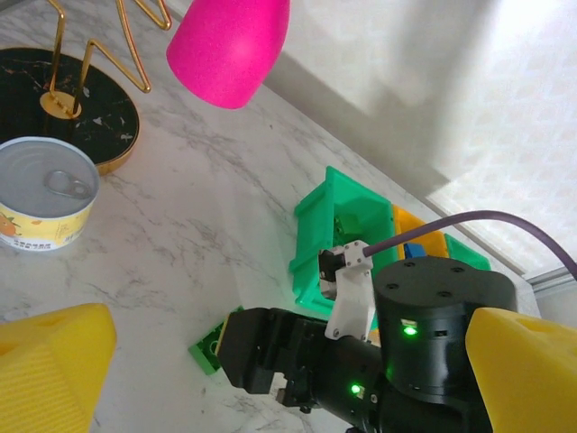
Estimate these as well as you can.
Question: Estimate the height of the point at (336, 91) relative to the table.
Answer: 6.1 cm

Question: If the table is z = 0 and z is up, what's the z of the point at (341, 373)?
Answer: 14.5 cm

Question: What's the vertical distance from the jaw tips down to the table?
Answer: 25.9 cm

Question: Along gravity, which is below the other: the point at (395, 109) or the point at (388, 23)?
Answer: The point at (395, 109)

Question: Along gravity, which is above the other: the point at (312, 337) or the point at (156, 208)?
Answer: The point at (312, 337)

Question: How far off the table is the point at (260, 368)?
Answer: 10.0 cm

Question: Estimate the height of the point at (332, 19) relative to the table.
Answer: 14.8 cm

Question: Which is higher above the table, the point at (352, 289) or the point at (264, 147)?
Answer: The point at (352, 289)

